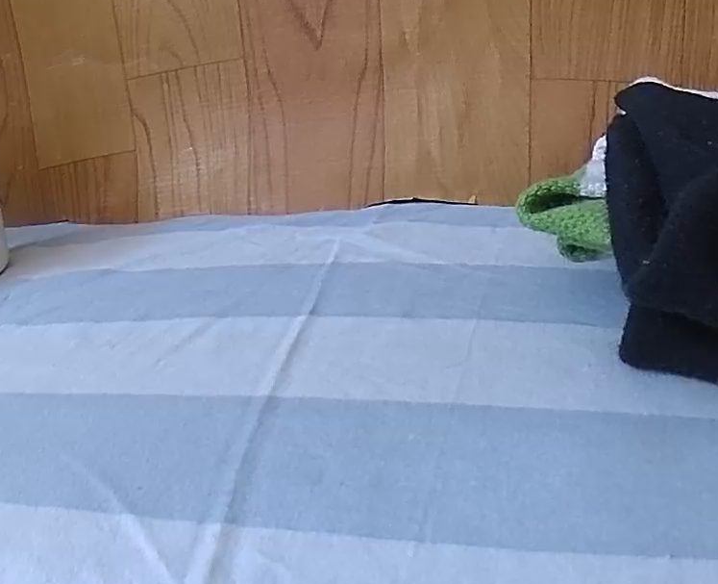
[request] Estimate how far pixel (321, 495) lies from pixel (525, 510) in the physical scene. (in centimeters) Tell me briefly.
[reply] About 5.7 cm apart.
[request] Is pixel (501, 472) nearer than 30 cm to the camera or not?
[reply] yes
[request] Which is more close to camera, pixel (331, 223) or pixel (559, 501)? Tell me briefly.
[reply] Pixel (559, 501) is closer.
[request] Camera distance of pixel (525, 510), in centimeters? Tell me briefly.
[reply] Around 18.0 cm.
